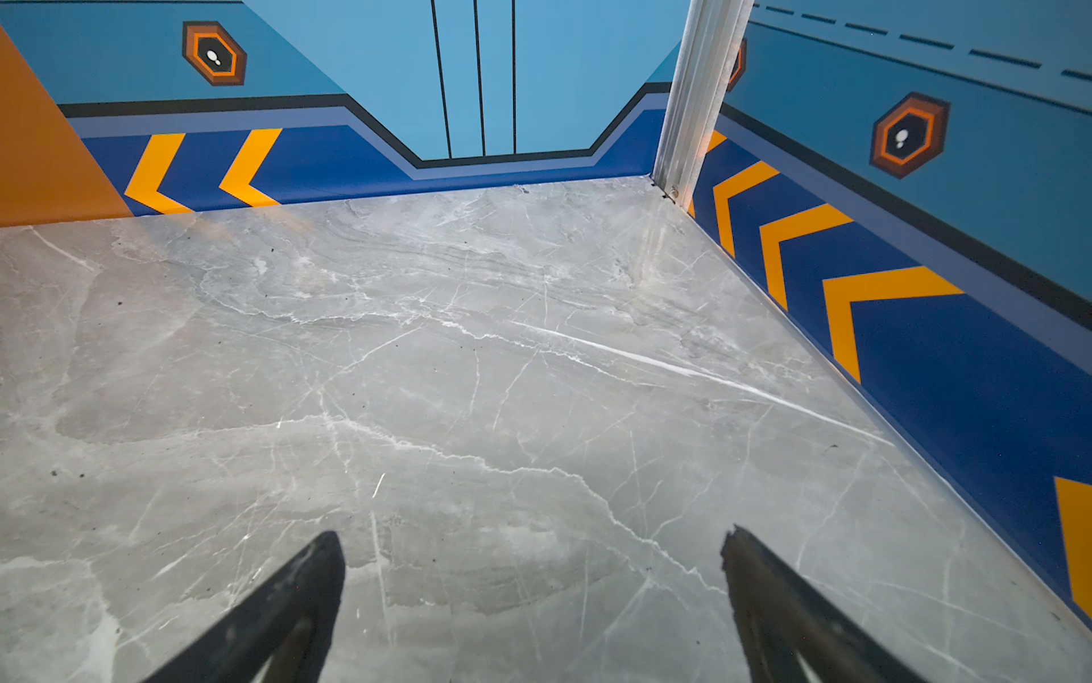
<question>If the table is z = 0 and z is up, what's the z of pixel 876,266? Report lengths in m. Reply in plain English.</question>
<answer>Measured up from the table, pixel 876,266 is at 0.031 m.</answer>
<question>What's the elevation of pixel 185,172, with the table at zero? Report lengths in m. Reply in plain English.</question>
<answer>Measured up from the table, pixel 185,172 is at 0.019 m.</answer>
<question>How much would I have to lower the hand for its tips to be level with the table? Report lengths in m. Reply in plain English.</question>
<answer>To bring its tips level with the table, the hand must descend 0.082 m.</answer>
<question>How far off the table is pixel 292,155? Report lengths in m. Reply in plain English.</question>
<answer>Relative to the table, the height of pixel 292,155 is 0.028 m.</answer>
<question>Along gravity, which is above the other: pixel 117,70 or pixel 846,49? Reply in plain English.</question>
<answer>Of pixel 117,70 and pixel 846,49, pixel 846,49 is higher.</answer>
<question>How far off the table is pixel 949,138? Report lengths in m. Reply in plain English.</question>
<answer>Measured up from the table, pixel 949,138 is at 0.109 m.</answer>
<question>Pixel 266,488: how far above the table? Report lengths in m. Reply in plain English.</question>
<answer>Relative to the table, the height of pixel 266,488 is 0.000 m.</answer>
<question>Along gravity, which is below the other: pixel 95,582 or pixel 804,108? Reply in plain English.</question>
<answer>Of pixel 95,582 and pixel 804,108, pixel 95,582 is lower.</answer>
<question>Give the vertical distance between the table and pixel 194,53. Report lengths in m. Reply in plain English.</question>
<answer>Relative to the table, the height of pixel 194,53 is 0.111 m.</answer>
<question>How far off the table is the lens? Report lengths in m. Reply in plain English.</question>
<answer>The lens's height over the table is 0.184 m.</answer>
